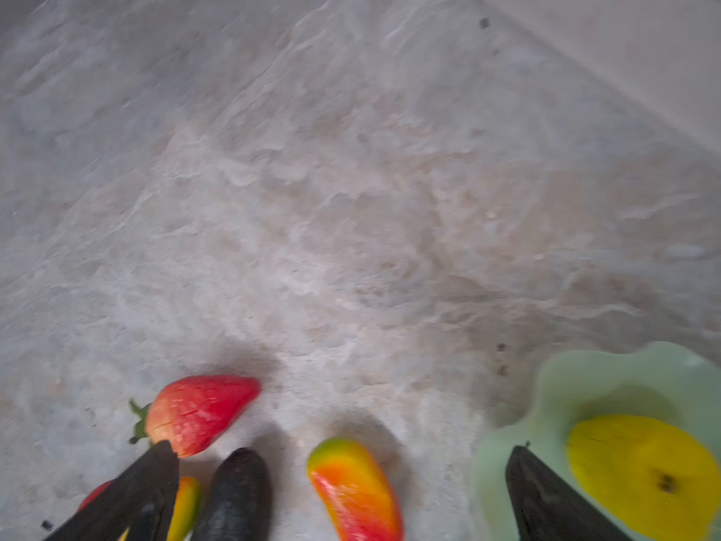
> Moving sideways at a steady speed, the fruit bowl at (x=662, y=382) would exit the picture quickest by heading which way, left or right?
right
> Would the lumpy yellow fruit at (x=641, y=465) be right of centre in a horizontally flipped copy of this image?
no
